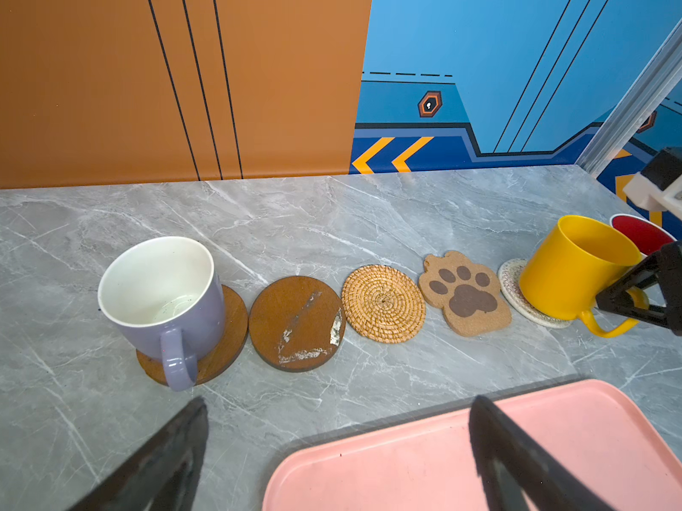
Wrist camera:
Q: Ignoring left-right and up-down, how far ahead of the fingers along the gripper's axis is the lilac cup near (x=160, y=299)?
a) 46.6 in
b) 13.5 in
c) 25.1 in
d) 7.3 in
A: d)
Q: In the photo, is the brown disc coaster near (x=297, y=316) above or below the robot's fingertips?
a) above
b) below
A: a)
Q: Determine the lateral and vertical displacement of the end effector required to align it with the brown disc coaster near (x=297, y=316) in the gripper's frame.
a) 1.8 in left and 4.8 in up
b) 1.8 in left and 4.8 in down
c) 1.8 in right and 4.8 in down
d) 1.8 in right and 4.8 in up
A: b)
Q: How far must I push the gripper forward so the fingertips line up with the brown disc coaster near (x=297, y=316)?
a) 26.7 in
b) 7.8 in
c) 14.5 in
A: b)
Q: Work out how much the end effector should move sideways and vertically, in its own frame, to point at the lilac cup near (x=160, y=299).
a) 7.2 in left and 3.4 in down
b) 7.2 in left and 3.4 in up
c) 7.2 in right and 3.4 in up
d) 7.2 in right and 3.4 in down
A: a)
